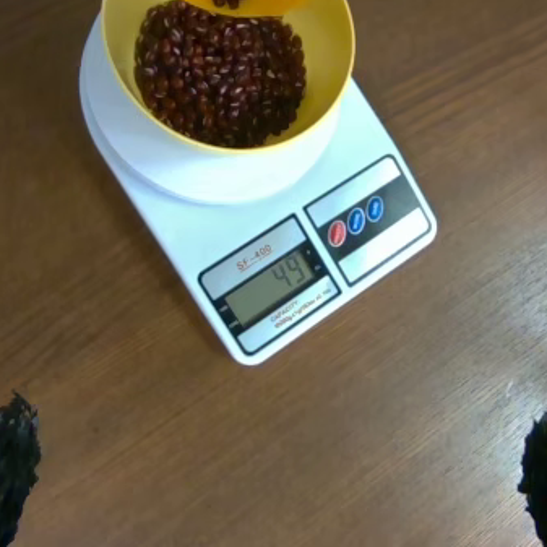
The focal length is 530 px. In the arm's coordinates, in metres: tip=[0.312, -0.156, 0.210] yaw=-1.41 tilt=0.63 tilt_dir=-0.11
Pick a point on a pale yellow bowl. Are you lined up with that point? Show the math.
Pale yellow bowl: at (318, 20)
Going straight down, the gripper lands at: (215, 367)
Gap right in the image ~ 0.044 m
Gap up in the image ~ 0.185 m
Image right, in the arm's axes = (cos(yaw), sin(yaw)) = (cos(-1.41), sin(-1.41)) = (0.160, -0.987)
Image up, in the arm's axes = (-sin(yaw), cos(yaw)) = (0.987, 0.160)
Move = gap right * image right + gap up * image up = 0.044 * (0.160, -0.987) + 0.185 * (0.987, 0.160) = (0.190, -0.014) m
New position = tip + move = (0.312, -0.156) + (0.190, -0.014) = (0.502, -0.170) m
Distance to move = sqrt(0.190**2 + (-0.014)**2) = 0.191 m
Lined up (within 0.02 m)? 0.191 >= 0.02, so no
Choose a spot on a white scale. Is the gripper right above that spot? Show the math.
White scale: at (283, 228)
Going straight down, the gripper lands at: (215, 367)
Gap right in the image ~ 0.034 m
Gap up in the image ~ 0.081 m
Image right, in the arm's axes = (cos(yaw), sin(yaw)) = (cos(-1.41), sin(-1.41)) = (0.160, -0.987)
Image up, in the arm's axes = (-sin(yaw), cos(yaw)) = (0.987, 0.160)
Move = gap right * image right + gap up * image up = 0.034 * (0.160, -0.987) + 0.081 * (0.987, 0.160) = (0.085, -0.021) m
New position = tip + move = (0.312, -0.156) + (0.085, -0.021) = (0.397, -0.177) m
Distance to move = sqrt(0.085**2 + (-0.021)**2) = 0.088 m
Lined up (within 0.02 m)? 0.088 >= 0.02, so no
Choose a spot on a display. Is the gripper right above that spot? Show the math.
Display: at (286, 276)
Going straight down, the gripper lands at: (215, 367)
Gap right in the image ~ 0.038 m
Gap up in the image ~ 0.053 m
Image right, in the arm's axes = (cos(yaw), sin(yaw)) = (cos(-1.41), sin(-1.41)) = (0.160, -0.987)
Image up, in the arm's axes = (-sin(yaw), cos(yaw)) = (0.987, 0.160)
Move = gap right * image right + gap up * image up = 0.038 * (0.160, -0.987) + 0.053 * (0.987, 0.160) = (0.058, -0.029) m
New position = tip + move = (0.312, -0.156) + (0.058, -0.029) = (0.370, -0.185) m
Distance to move = sqrt(0.058**2 + (-0.029)**2) = 0.065 m
Lined up (within 0.02 m)? 0.065 >= 0.02, so no
